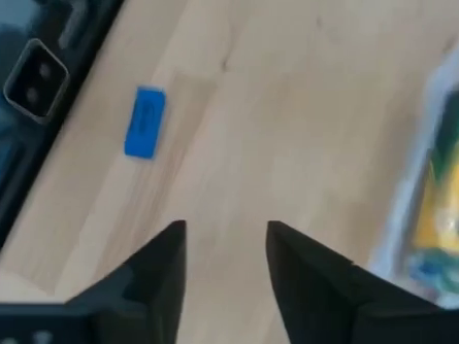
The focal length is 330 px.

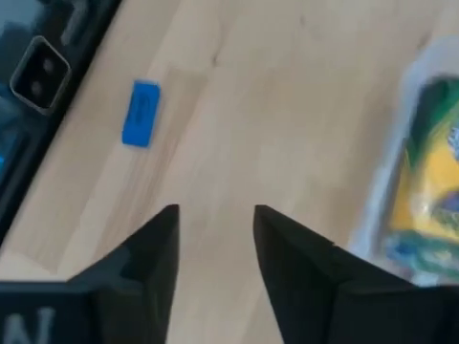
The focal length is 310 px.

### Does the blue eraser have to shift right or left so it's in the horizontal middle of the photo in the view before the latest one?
right

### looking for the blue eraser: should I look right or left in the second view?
left

